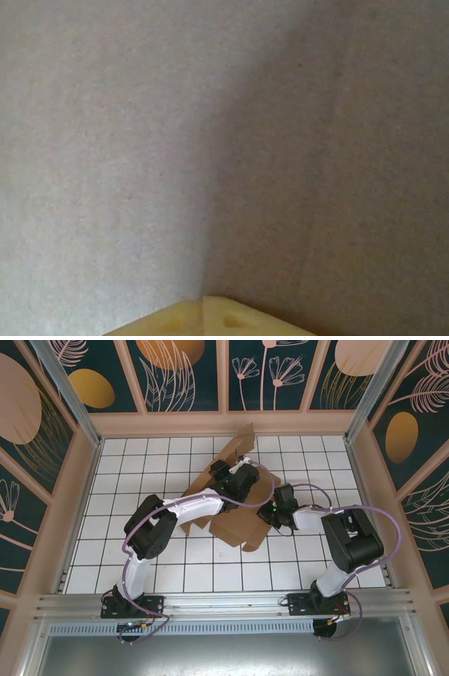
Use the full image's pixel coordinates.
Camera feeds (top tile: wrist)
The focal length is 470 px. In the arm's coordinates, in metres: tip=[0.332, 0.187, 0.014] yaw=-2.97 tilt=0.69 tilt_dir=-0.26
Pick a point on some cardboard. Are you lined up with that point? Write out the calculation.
Cardboard: pixel (113, 77)
Spot straight below the gripper: (214, 317)
Offset right in the image ~ -0.024 m
Offset up in the image ~ 0.049 m
Image right, in the arm's axes = (cos(yaw), sin(yaw)) = (cos(-2.97), sin(-2.97)) = (-0.985, -0.171)
Image up, in the arm's axes = (-sin(yaw), cos(yaw)) = (0.171, -0.985)
Move = offset right * image right + offset up * image up = -0.024 * (-0.985, -0.171) + 0.049 * (0.171, -0.985) = (0.032, -0.044) m
Target = tip + move = (0.332, 0.187) + (0.032, -0.044) = (0.364, 0.143) m
Length of the move = sqrt(0.032**2 + (-0.044)**2) = 0.054 m
Lined up (within 0.02 m)? 0.054 >= 0.02, so no
